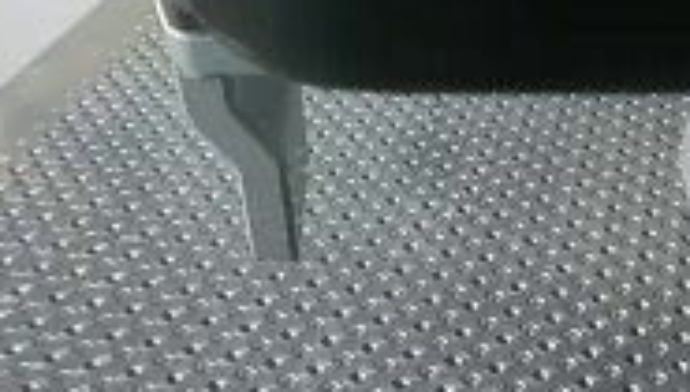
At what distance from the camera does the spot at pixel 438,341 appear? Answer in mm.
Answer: 530
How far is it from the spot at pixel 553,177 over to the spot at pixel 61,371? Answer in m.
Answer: 0.287
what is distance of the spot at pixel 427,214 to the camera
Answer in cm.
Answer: 61.5
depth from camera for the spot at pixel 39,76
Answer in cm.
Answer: 76.3
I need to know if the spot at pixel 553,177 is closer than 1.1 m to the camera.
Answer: Yep
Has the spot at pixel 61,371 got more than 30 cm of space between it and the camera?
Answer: Yep
